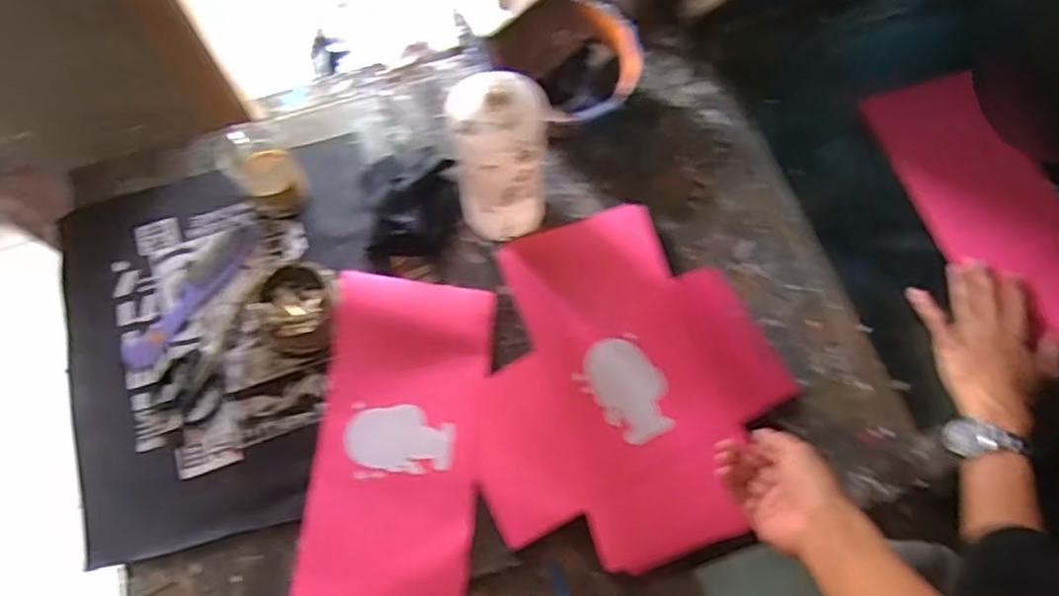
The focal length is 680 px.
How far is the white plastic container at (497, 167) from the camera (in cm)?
69.0
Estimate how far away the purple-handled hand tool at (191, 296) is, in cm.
75.4
